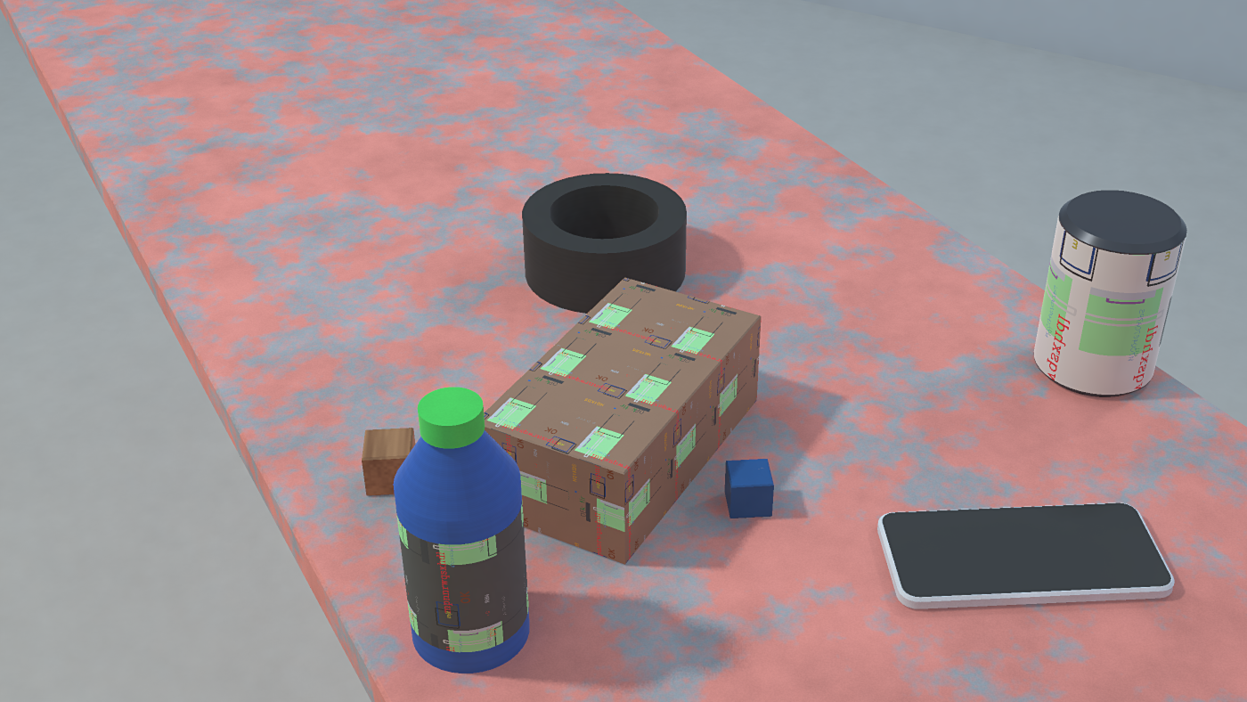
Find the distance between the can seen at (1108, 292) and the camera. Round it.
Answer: approx. 87 centimeters
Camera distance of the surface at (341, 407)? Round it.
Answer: approx. 92 centimeters
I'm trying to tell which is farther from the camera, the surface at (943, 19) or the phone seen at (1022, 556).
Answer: the surface at (943, 19)
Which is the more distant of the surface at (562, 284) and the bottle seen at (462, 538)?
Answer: the surface at (562, 284)
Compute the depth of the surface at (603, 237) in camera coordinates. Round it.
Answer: approx. 108 centimeters
